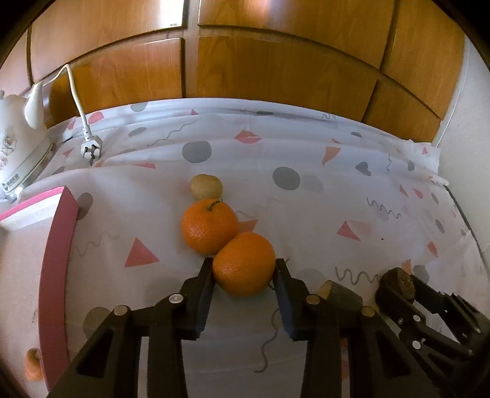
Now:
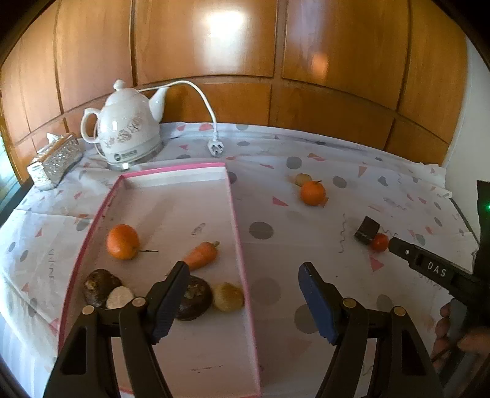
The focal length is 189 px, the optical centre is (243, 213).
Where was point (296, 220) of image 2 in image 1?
hidden
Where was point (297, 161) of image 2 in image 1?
[202, 148]
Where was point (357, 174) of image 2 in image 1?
[321, 160]
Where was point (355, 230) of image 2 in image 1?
hidden
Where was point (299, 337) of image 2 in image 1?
out of view
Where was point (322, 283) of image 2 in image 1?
on the gripper
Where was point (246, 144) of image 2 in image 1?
[140, 132]
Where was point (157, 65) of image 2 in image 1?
[48, 53]
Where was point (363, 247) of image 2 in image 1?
hidden
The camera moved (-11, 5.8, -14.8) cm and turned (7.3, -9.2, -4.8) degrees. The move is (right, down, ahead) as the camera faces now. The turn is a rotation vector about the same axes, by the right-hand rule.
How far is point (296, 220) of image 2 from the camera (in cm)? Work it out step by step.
In image 1: hidden, so can't triangulate
Depth ~ 25.1 cm
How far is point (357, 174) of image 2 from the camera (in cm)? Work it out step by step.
In image 1: (321, 160)
Lens distortion: too large to triangulate
Depth ~ 34.9 cm
